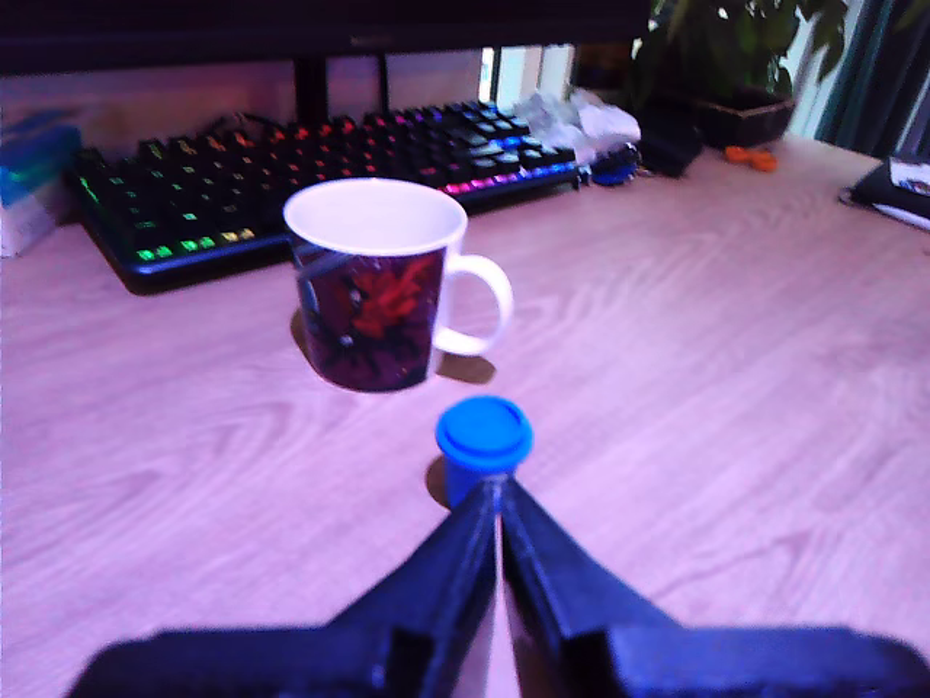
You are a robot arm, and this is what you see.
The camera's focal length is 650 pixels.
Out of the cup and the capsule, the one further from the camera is the cup.
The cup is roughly 9.3 cm across.
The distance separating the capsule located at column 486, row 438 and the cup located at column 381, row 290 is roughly 8.4 cm.
